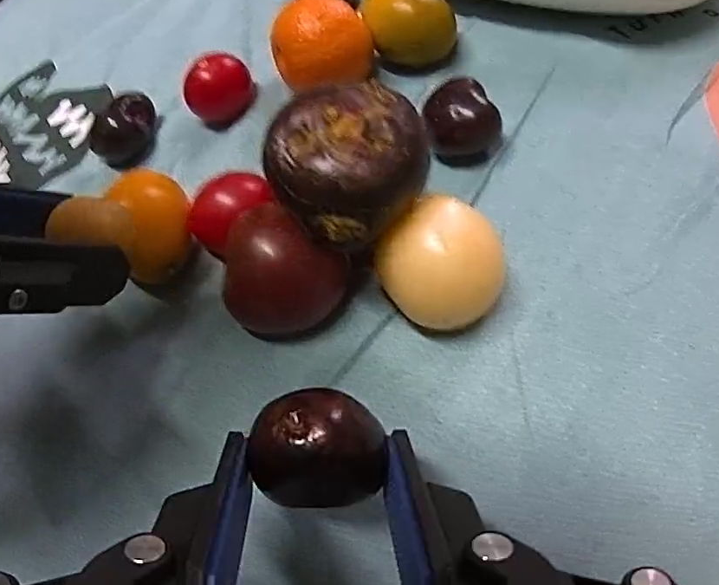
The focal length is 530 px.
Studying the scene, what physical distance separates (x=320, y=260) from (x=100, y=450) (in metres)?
0.098

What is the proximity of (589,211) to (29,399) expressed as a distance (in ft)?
0.713

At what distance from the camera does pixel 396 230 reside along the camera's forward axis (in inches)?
5.81

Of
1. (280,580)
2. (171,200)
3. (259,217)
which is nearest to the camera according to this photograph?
(280,580)

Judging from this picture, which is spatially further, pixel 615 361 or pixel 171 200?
pixel 171 200

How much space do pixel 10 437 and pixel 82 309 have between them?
0.058 meters

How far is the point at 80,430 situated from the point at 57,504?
0.092 ft

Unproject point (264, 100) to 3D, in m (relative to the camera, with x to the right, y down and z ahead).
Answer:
(-0.042, -0.087, 0.228)

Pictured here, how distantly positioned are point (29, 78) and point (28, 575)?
0.306 m

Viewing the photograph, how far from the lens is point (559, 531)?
12.8 cm

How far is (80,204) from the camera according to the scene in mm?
137

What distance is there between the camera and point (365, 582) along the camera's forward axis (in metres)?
0.130

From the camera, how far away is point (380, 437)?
113 mm

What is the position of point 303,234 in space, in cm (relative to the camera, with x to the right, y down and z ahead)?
(-1.5, -1.6, 14.8)

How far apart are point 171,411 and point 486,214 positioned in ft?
0.412

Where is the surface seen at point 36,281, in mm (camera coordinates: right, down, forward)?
(-73, -3, 105)

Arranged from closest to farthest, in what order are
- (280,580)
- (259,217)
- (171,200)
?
(280,580) < (259,217) < (171,200)

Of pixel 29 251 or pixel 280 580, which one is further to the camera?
pixel 280 580

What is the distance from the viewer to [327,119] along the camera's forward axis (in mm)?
134

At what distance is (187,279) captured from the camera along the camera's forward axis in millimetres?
185

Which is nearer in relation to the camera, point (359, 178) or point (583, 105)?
point (359, 178)

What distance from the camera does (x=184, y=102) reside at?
0.217m

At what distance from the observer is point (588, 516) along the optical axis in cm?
12.9
